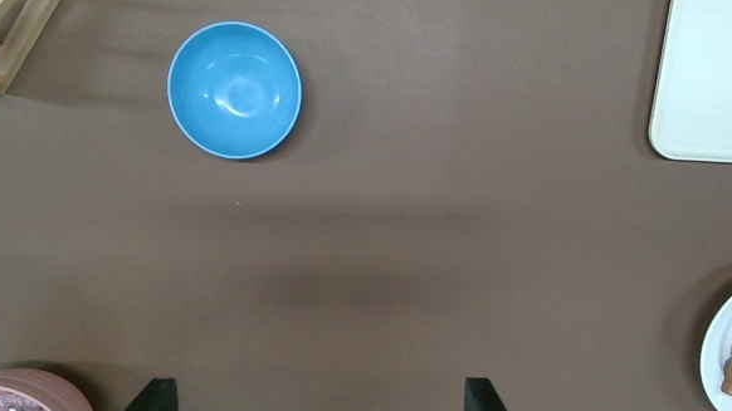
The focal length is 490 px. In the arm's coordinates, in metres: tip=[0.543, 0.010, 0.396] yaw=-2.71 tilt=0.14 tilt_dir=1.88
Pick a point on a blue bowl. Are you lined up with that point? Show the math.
Blue bowl: at (234, 89)
Spot straight below the gripper: (350, 181)
Gap right in the picture: about -0.124 m
Gap up in the picture: about 0.103 m
Picture right, in the arm's axes = (cos(yaw), sin(yaw)) = (cos(-2.71), sin(-2.71)) = (-0.908, -0.418)
Picture up, in the arm's axes = (-sin(yaw), cos(yaw)) = (0.418, -0.908)
Move = gap right * picture right + gap up * picture up = -0.124 * (-0.908, -0.418) + 0.103 * (0.418, -0.908) = (0.156, -0.042) m
Goal = tip + move = (0.543, 0.010) + (0.156, -0.042) = (0.699, -0.032) m
Distance to move = sqrt(0.156^2 + (-0.042)^2) = 0.162 m
Lined up (within 0.02 m)? 0.162 >= 0.02, so no
